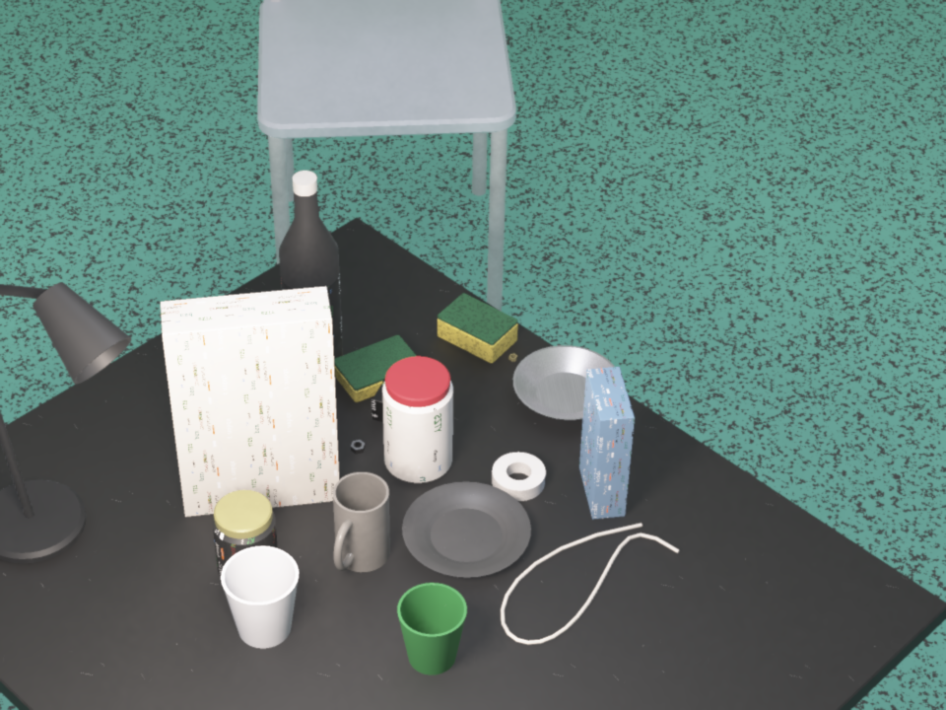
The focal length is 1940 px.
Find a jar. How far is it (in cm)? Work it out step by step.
Position in the image: (418, 419)
Edges: (417, 357), (417, 481)
Size in the image = 481 - 357 = 124 px
True size ≈ 15.8 cm
Distance = focal length · true size / size in the image = 1940 · 15.8 / 124 = 247.2 cm
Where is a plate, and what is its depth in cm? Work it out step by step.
Position in the image: (466, 529)
Edges: (402, 529), (530, 529)
Size in the image = 530 - 402 = 128 px
True size ≈ 15.5 cm
Distance = focal length · true size / size in the image = 1940 · 15.5 / 128 = 234.9 cm
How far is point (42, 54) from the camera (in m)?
4.213
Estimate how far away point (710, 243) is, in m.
3.766
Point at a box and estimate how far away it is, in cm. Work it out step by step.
Position in the image: (252, 396)
Edges: (171, 409), (334, 394)
Size in the image = √((334 - 171)² + (409 - 394)²) = 164 px
True size ≈ 19.0 cm
Distance = focal length · true size / size in the image = 1940 · 19.0 / 164 = 224.8 cm
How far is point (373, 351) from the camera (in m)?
2.562
